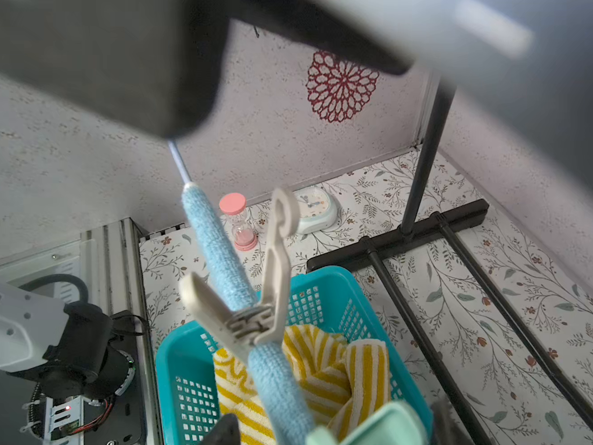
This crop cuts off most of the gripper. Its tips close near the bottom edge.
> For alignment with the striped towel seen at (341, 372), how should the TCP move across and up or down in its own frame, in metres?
Shift 0.003 metres right and 0.178 metres down.
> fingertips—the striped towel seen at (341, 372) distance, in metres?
The gap is 0.267 metres.
